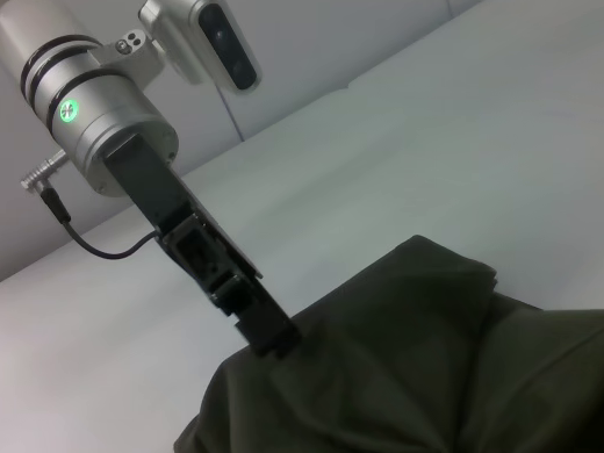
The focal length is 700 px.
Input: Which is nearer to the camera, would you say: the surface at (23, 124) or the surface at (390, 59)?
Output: surface at (23, 124)
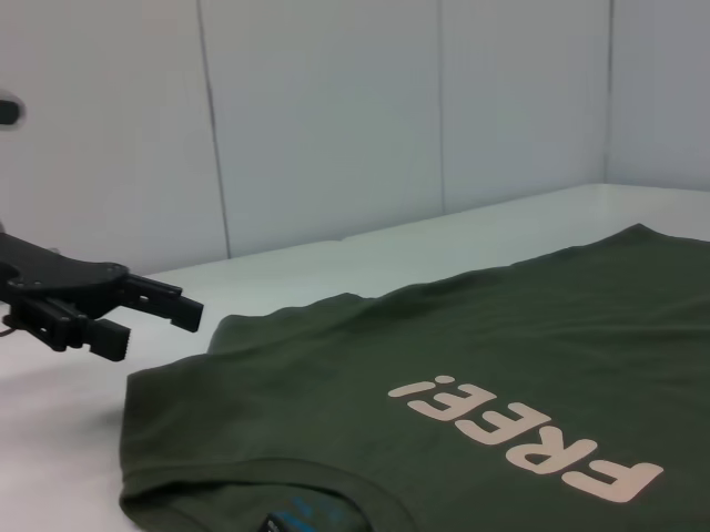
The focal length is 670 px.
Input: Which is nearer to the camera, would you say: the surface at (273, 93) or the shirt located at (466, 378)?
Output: shirt located at (466, 378)
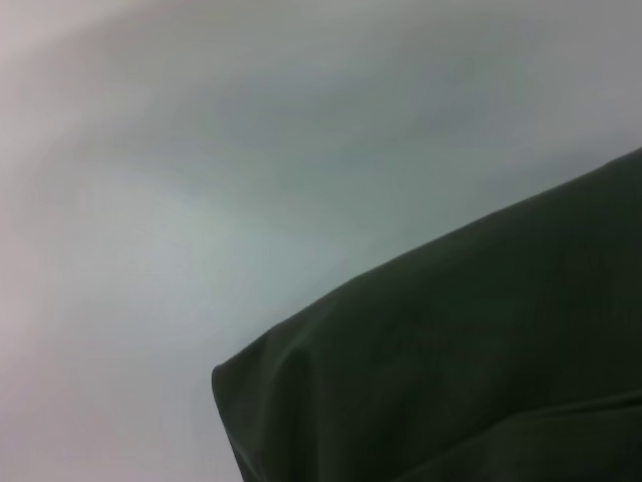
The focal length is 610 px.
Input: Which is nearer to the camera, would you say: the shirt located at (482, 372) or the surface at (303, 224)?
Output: shirt located at (482, 372)
